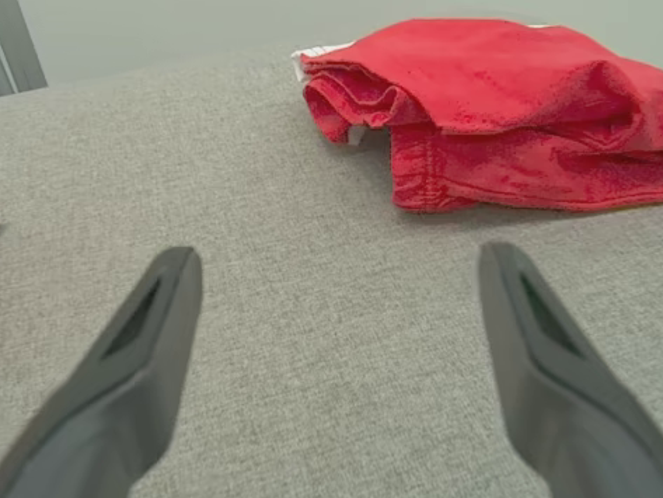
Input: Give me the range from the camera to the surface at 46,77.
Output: 723 millimeters
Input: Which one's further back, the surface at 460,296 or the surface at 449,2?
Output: The surface at 449,2
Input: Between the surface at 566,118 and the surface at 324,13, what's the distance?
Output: 538 millimeters
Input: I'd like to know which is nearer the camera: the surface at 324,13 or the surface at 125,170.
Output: The surface at 125,170
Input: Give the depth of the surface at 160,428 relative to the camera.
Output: 86 millimeters
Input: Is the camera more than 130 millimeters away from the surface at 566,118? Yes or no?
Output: Yes
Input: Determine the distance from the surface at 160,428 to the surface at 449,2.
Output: 772 millimeters
